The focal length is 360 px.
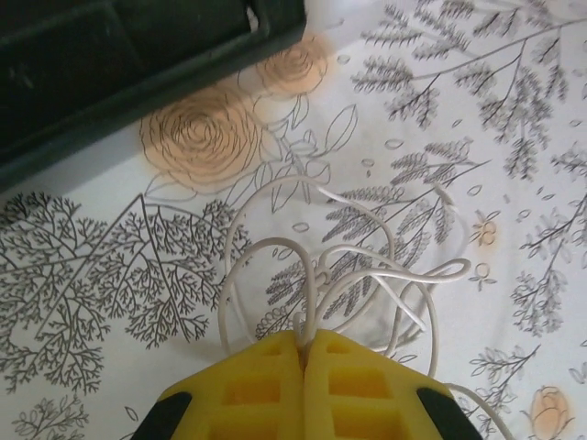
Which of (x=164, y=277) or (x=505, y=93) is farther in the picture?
(x=505, y=93)

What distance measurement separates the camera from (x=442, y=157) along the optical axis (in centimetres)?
13.6

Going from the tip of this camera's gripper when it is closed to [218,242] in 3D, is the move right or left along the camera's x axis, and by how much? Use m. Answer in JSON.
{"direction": "left", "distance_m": 0.027}

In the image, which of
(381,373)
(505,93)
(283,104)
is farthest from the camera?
(505,93)

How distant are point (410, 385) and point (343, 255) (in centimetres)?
6.1

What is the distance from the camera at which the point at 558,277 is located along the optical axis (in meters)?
0.14

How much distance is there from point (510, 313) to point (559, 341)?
24 mm

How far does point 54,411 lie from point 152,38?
103 millimetres

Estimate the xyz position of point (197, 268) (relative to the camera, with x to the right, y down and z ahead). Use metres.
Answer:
(-0.031, 0.015, 0.112)

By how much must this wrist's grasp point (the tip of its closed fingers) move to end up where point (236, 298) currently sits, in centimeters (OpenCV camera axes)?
(-2.1, -1.0, 2.0)

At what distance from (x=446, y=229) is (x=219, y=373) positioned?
0.319 feet

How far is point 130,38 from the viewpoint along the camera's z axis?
0.08 m

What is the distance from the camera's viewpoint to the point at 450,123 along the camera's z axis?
5.47 inches

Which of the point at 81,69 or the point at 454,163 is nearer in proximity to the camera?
the point at 81,69

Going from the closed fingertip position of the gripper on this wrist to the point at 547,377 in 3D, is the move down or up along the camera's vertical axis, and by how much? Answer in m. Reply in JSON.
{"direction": "down", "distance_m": 0.024}

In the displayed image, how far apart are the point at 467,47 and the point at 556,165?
0.06 metres

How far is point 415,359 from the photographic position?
4.83 inches

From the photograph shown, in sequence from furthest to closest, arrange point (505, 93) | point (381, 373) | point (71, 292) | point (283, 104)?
1. point (505, 93)
2. point (283, 104)
3. point (71, 292)
4. point (381, 373)

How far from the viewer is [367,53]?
135 mm

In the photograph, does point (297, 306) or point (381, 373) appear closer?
point (381, 373)

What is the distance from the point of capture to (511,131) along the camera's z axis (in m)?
0.14

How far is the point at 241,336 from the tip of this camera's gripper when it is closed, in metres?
0.03

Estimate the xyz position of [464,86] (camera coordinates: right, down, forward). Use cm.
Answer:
(6.8, -5.4, 14.3)

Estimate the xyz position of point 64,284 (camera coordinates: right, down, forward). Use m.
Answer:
(-0.068, 0.019, 0.104)

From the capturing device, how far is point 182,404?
0.200 feet

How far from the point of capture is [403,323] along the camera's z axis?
0.12 meters

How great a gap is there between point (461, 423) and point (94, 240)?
105 millimetres
